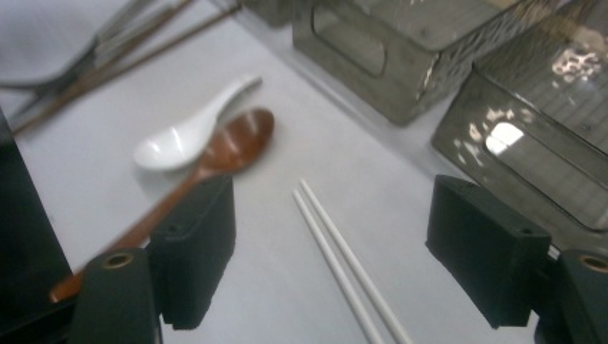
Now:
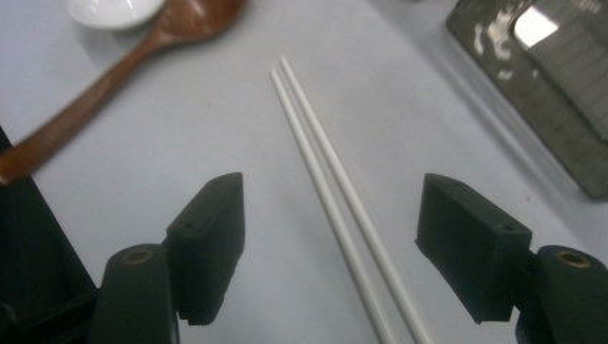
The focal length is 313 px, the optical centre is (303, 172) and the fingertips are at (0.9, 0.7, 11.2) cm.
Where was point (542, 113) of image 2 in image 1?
[530, 209]
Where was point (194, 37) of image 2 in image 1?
[230, 169]
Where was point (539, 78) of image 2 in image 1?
[517, 180]
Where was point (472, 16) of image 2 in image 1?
[450, 135]
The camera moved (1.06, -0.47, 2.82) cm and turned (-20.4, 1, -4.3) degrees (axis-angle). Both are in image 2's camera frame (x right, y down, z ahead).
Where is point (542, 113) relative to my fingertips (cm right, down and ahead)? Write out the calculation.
Same point in image 1: (530, 209)
Lens distortion: small
Corrected for the turn = (530, 209) rotated by (20.4, -1, 4.3) degrees = (525, 113)
Parallax in x = 525 - 542 = -17 px
Pixels from centre = 525 - 303 = 222 px
Depth = (focal length * move right - pixels from centre * move ahead) / parallax = (313 * 1.06 - 222 * 2.82) / (-17) = (331.78 - 626.04) / (-17) = -294.26 / (-17) = 17.3 cm
Right of the camera ≈ 13.4 cm
Down from the camera ≈ -3.3 cm
From the fingertips = (right, down, depth) - fingertips = (13.4, -3.3, 17.3) - (0.9, 0.7, 11.2) = (12.5, -4.0, 6.1) cm
Is that point where the fingertips would close? no
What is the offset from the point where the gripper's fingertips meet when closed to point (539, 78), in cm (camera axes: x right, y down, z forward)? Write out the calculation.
Same point in image 1: (517, 180)
Lens distortion: small
Corrected for the turn = (517, 180) rotated by (20.4, -1, 4.3) degrees = (522, 82)
Parallax in x = 522 - 539 = -17 px
Pixels from centre = 522 - 303 = 219 px
Depth = (focal length * move right - pixels from centre * move ahead) / parallax = (313 * 1.06 - 219 * 2.82) / (-17) = (331.78 - 617.58) / (-17) = -285.8 / (-17) = 16.8 cm
Right of the camera = (x - centre x) * depth / focal length = (539 - 303) * 16.8 / 313 = 12.7 cm
Down from the camera = (y - centre y) * depth / focal length = (78 - 172) * 16.8 / 313 = -5.0 cm
From the fingertips = (right, down, depth) - fingertips = (12.7, -5.0, 16.8) - (0.9, 0.7, 11.2) = (11.8, -5.7, 5.6) cm
Is that point where the fingertips would close? no
